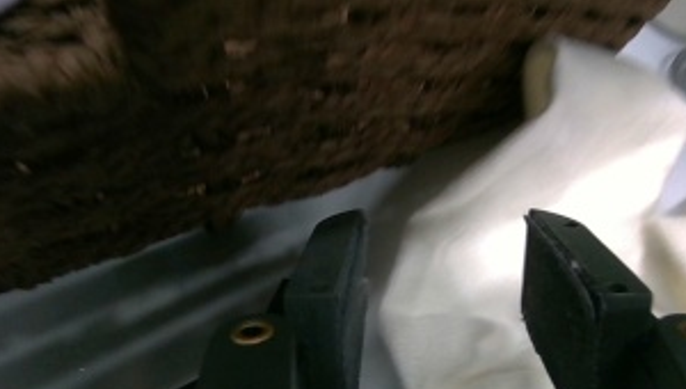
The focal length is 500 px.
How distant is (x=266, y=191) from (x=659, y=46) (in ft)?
0.649

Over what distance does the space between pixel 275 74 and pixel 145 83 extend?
0.93 inches

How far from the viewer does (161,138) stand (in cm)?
8.4

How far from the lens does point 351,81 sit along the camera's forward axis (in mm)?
98

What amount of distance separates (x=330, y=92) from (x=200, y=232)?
48 mm

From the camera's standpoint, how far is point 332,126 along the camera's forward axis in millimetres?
107

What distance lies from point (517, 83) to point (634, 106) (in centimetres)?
3.2

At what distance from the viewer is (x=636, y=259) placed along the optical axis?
0.138m

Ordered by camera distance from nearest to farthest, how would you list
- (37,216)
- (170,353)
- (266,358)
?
(266,358) → (37,216) → (170,353)

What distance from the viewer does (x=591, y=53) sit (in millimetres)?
119

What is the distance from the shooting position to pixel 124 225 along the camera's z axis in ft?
0.326

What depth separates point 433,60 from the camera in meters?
0.106

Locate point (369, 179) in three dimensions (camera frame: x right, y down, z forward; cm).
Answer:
(0.8, -0.4, 13.9)

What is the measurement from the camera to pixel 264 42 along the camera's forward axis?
3.02 inches

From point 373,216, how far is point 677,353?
86 mm

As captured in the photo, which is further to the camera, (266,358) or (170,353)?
(170,353)

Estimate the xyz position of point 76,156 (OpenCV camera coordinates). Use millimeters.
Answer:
(-38, -5, 77)

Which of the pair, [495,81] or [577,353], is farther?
[495,81]

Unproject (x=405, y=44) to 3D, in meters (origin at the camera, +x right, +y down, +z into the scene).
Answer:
(0.012, -0.029, 0.096)

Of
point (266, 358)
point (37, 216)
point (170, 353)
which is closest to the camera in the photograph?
point (266, 358)

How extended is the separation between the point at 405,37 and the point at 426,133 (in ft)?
0.130

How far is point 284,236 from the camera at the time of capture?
0.125 metres

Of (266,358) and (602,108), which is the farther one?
(602,108)
